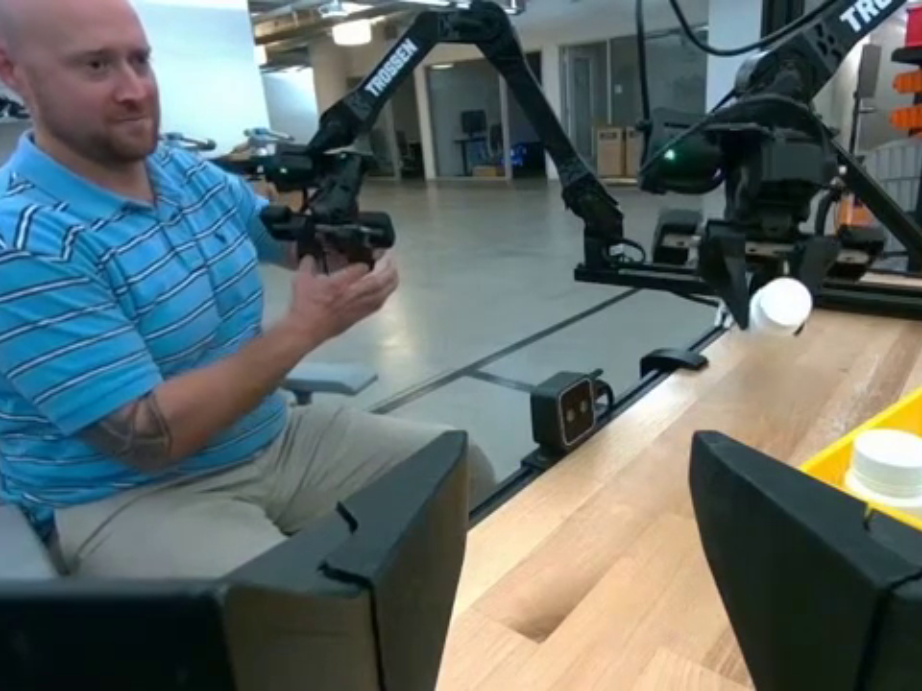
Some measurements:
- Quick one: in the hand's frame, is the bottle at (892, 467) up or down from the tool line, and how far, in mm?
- down 102mm
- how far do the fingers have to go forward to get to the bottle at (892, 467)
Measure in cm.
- 16.2cm
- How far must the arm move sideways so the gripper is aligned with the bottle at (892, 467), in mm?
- right 169mm
